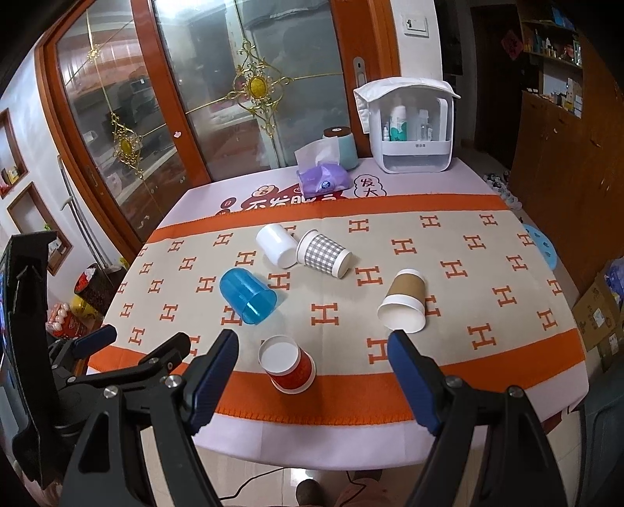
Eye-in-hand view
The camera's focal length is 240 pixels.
**Question:** How much distance separates the camera from pixel x=174, y=321 in meters?
**Answer:** 0.428

**Question:** Compute the depth of pixel x=220, y=105 in camera coordinates. Report lengths in meters.
**Answer:** 0.661

**Question:** What's the distance between pixel x=226, y=393 and pixel x=202, y=360 in meters?
**Answer:** 0.286

**Question:** Which is at a greater distance from the camera, pixel x=322, y=378 or pixel x=202, y=360?
**Answer:** pixel x=322, y=378

**Question:** Between pixel x=220, y=105 and pixel x=322, y=378, how far is it in meters?
**Answer:** 0.885

